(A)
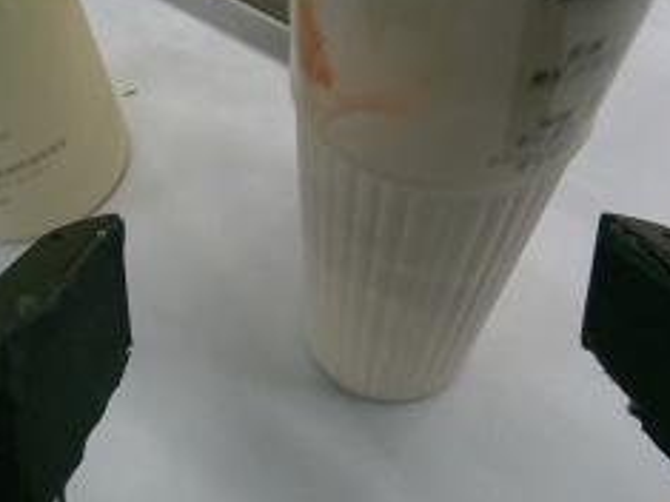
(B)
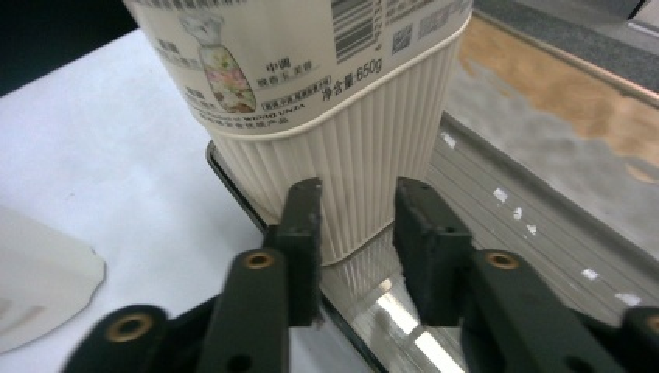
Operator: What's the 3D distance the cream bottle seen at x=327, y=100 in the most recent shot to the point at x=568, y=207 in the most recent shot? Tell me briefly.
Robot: Just about 6.9 inches.
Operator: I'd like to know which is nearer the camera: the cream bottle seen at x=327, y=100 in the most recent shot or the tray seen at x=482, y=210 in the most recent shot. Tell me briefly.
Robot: That would be the cream bottle.
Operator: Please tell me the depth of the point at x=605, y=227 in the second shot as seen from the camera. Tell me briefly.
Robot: Depth: 7.3 inches.
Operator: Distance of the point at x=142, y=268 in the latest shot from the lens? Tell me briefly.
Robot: I'd say 8.0 inches.
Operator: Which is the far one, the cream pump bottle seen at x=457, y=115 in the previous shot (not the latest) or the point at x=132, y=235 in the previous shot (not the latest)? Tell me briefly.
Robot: The point at x=132, y=235 in the previous shot (not the latest) is farther.
